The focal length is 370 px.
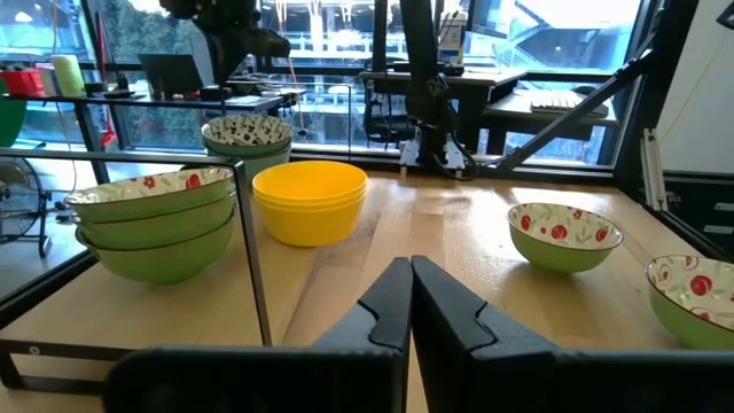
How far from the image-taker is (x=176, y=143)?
336.0cm

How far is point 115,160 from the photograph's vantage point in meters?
0.201

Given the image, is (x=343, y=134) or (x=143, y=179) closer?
(x=143, y=179)

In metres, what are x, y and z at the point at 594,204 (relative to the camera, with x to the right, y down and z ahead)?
(0.374, -0.009, 0.615)

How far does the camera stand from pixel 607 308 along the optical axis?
1.186 feet

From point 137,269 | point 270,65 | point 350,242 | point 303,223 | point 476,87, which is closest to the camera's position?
point 137,269

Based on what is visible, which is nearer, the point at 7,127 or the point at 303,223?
the point at 303,223

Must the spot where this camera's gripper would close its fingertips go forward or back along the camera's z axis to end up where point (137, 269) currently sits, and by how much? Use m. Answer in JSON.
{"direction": "forward", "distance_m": 0.161}

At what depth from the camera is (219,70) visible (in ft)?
1.562

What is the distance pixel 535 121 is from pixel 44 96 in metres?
2.413

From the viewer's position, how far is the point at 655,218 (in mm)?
575

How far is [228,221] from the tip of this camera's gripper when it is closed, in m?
0.239

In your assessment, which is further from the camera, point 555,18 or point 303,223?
point 555,18

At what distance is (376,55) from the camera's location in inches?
49.74

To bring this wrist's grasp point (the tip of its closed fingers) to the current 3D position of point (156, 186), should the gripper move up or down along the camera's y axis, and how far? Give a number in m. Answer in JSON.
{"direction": "up", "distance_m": 0.041}

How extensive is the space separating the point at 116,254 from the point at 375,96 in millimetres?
1108

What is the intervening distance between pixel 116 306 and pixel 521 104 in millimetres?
1122

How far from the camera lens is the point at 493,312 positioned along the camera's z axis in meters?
0.070

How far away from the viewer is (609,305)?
0.365 m

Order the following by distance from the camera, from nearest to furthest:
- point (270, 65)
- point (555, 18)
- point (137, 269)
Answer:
point (137, 269) < point (555, 18) < point (270, 65)

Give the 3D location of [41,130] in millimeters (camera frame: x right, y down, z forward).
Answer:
(-2743, -666, 3062)

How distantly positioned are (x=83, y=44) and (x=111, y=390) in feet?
13.979

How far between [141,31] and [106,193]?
11.949 feet

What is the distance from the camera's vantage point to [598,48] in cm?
272.3

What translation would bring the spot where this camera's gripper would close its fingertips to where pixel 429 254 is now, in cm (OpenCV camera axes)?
(6.1, 3.4, 34.1)

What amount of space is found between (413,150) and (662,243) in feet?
1.469

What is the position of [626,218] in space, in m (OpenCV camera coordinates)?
(0.396, 0.013, 0.568)
